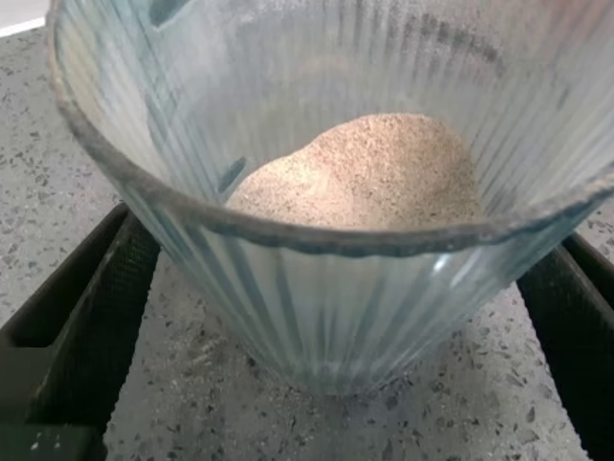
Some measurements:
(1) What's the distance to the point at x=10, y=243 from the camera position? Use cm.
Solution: 16.7
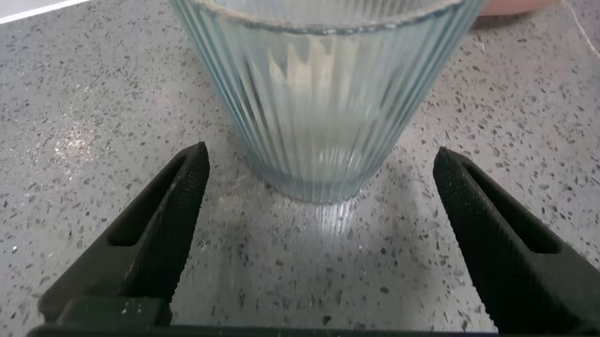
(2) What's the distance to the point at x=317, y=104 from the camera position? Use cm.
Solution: 7.3
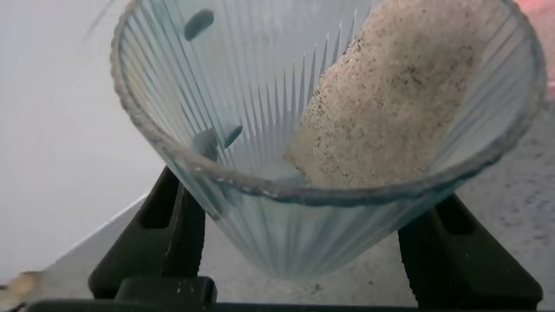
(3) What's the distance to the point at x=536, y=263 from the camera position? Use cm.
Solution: 18.3
